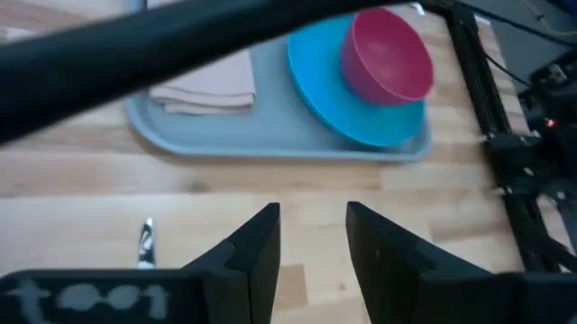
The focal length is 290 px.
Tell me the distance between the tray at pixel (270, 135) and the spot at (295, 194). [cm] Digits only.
8.6
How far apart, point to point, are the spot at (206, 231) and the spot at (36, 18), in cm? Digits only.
29.2
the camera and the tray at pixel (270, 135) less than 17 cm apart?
no
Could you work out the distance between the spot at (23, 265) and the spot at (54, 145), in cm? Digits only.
11.4
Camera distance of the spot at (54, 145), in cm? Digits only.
28.8
